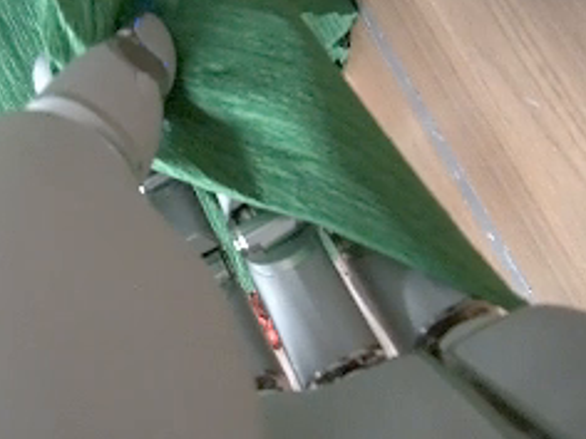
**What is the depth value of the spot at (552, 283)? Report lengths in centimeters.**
approximately 31.2 cm

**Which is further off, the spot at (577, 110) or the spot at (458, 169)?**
the spot at (458, 169)

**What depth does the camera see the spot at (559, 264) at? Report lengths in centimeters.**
approximately 29.6 cm

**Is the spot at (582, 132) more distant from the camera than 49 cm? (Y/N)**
N

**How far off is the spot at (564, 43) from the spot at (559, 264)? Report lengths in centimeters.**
approximately 11.2 cm

